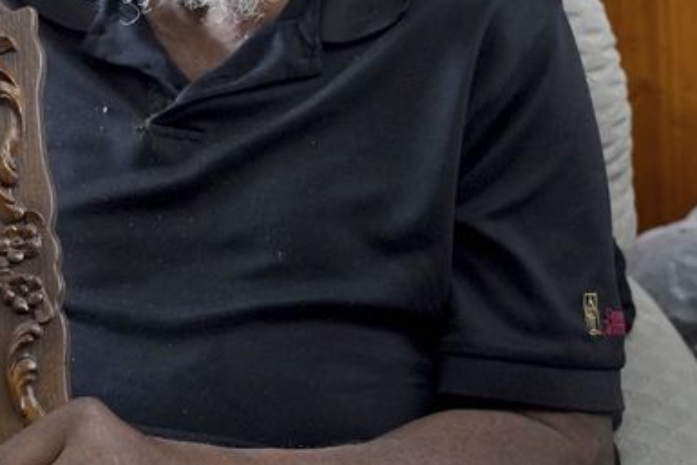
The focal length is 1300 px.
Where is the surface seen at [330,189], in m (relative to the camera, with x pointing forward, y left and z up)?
(1.02, 0.01, 0.03)

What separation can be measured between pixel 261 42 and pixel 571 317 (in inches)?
12.8

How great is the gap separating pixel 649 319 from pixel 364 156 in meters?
0.38

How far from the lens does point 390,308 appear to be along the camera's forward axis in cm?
101

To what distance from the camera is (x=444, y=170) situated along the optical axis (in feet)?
3.32

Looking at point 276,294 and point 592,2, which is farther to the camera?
point 592,2

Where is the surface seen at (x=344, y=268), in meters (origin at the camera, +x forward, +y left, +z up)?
(1.01, 0.00, -0.03)

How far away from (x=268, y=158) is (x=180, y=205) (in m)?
0.08

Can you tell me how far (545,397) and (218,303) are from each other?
25 centimetres

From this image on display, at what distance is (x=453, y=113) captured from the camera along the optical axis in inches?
40.2

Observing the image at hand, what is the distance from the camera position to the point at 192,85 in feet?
3.43

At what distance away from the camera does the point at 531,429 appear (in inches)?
38.5

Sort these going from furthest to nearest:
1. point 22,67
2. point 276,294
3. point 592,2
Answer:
1. point 592,2
2. point 276,294
3. point 22,67

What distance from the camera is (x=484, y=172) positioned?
40.9 inches

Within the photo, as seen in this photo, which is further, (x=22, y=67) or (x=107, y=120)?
(x=107, y=120)

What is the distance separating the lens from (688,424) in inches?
43.9

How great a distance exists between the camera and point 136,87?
42.5 inches

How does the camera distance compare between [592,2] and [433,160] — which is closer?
[433,160]

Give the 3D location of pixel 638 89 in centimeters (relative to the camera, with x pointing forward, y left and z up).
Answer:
(244, -52, 26)

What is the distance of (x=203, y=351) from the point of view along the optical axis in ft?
3.25

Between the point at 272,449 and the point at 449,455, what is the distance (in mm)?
126

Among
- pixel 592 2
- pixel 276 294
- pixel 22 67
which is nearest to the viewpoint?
pixel 22 67

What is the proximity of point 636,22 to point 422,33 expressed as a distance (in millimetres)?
1417
